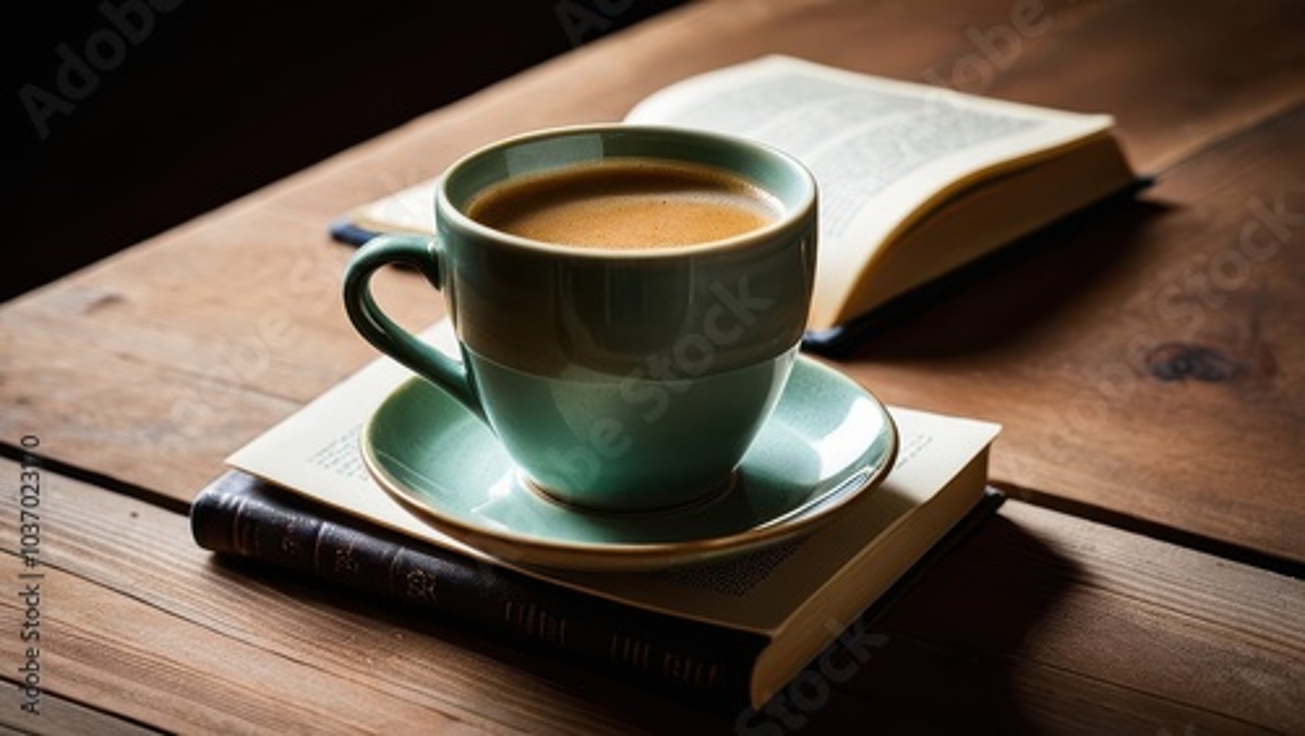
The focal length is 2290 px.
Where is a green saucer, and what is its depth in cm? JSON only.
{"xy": [541, 531], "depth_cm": 59.8}
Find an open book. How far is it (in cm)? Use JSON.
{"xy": [875, 176], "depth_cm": 82.3}
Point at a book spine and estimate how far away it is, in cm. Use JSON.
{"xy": [473, 591], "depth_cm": 59.1}
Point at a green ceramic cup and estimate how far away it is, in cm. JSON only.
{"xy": [612, 322], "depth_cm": 57.1}
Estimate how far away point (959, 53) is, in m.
1.077
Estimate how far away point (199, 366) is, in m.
0.745
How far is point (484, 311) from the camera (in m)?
0.587
